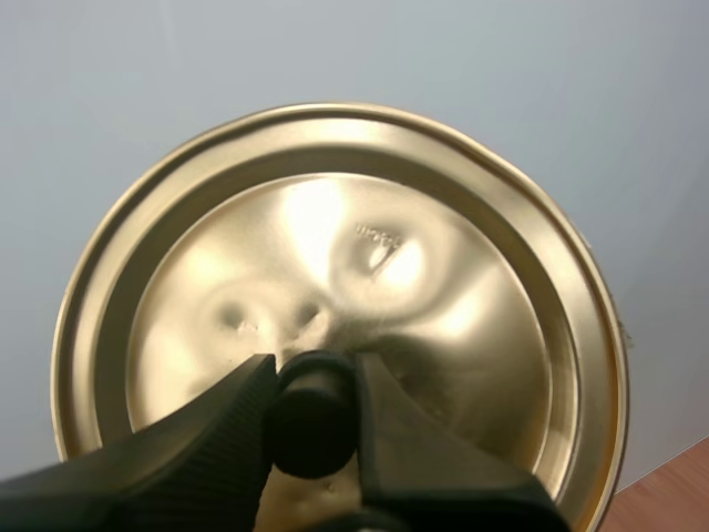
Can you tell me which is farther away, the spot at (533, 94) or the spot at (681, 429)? the spot at (681, 429)
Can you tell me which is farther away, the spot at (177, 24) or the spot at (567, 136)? the spot at (567, 136)
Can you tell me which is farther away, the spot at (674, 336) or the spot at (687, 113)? the spot at (674, 336)
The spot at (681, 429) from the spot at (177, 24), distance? 70.6 centimetres
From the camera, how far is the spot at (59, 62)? 26.8 centimetres
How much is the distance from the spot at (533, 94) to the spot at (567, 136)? 5.2 centimetres
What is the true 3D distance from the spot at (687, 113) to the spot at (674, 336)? 25.0 centimetres
